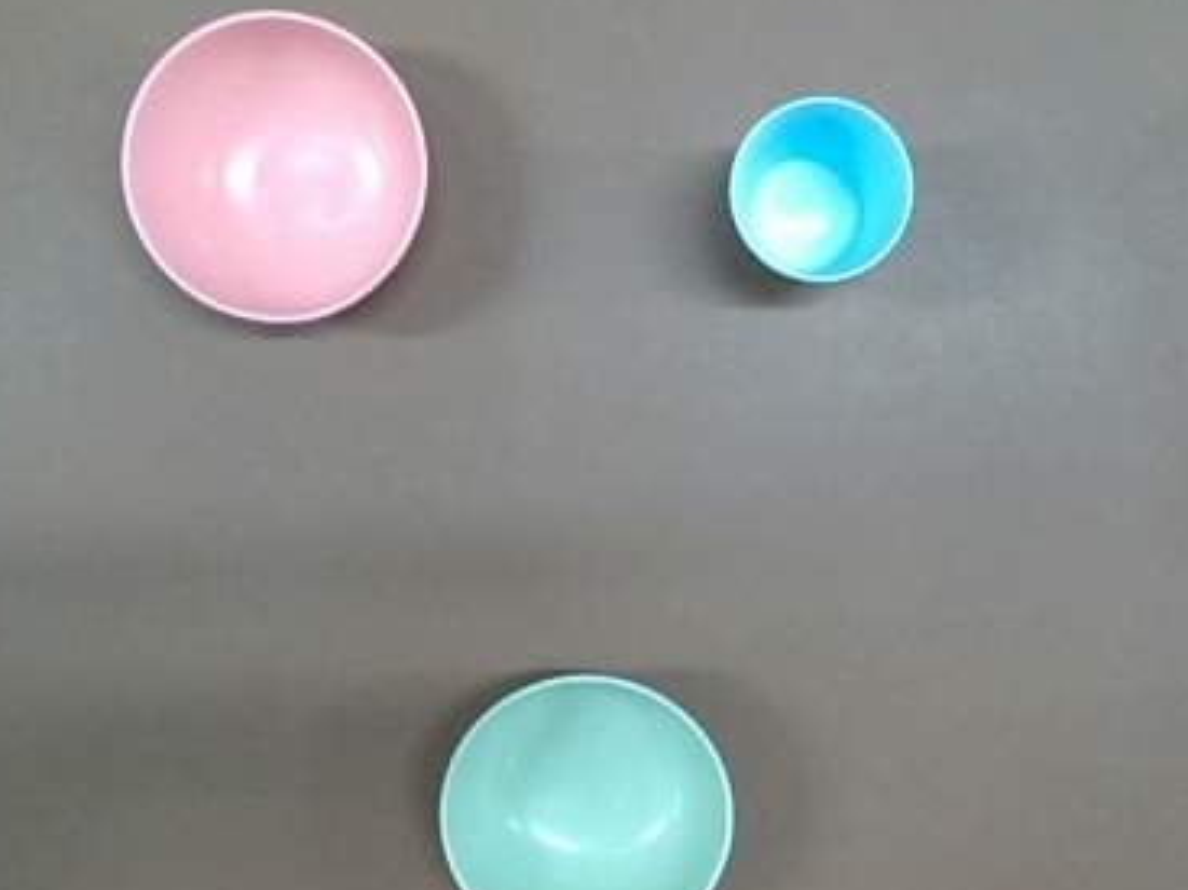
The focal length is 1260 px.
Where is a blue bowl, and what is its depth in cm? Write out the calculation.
Location: (823, 173)
Edge pixels: (820, 98), (820, 279)
Size in pixels = 279 − 98 = 181 px
Physical size ≈ 8.4 cm
Distance from the camera = focal length × physical size / size in pixels = 1260 × 8.4 / 181 = 58.5 cm
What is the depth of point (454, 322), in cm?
60.7
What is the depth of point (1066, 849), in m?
0.633
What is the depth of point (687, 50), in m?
0.596
